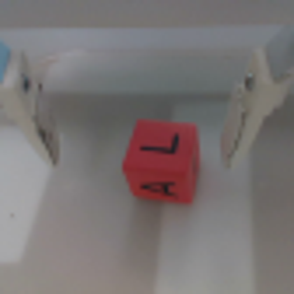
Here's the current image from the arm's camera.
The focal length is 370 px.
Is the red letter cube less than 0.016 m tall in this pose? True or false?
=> false
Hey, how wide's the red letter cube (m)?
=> 0.035
